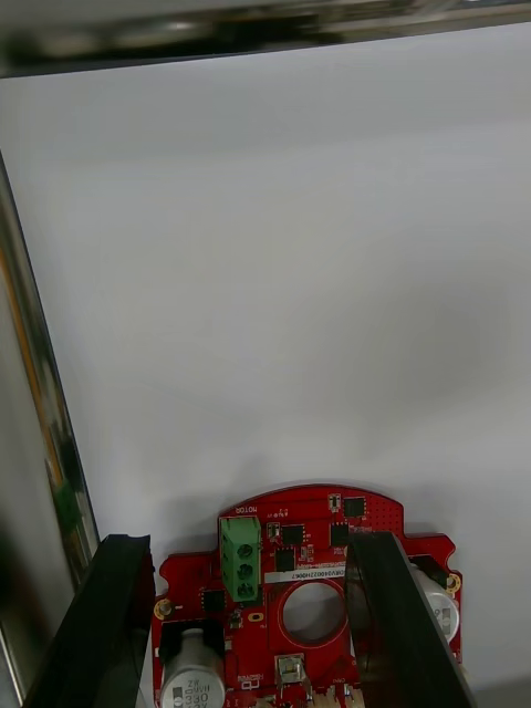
<question>Work out how far the surface at (100, 258) is from the circuit board at (333, 520). [centimetres]</question>
<answer>9.5</answer>
<question>For this image, determine the depth of the circuit board at (333, 520). [centimetres]</question>
<answer>12.4</answer>
<question>What's the depth to the surface at (56, 574)? [centimetres]</question>
<answer>11.5</answer>
<question>The surface at (169, 158) from the surface at (220, 231), distance? [centimetres]</question>
<answer>2.1</answer>
<question>Please report the distance between the lens and the surface at (220, 231). [centimetres]</question>
<answer>10.9</answer>
<question>If I'm looking through this camera, how far away is the surface at (100, 258)? [centimetres]</question>
<answer>10.7</answer>
<question>Tell me how far it is between the surface at (165, 187) and the surface at (387, 43). [centimetres]</question>
<answer>6.5</answer>
<question>depth of the surface at (239, 417)
[centimetres]</question>
<answer>11.8</answer>
